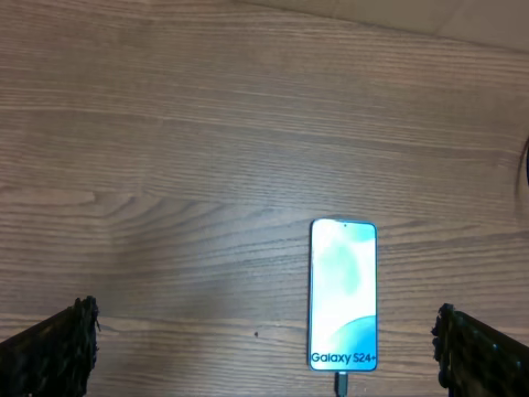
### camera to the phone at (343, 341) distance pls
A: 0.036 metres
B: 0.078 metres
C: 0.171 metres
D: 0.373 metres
D

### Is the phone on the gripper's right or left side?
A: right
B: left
A

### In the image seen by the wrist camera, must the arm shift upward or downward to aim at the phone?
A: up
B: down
B

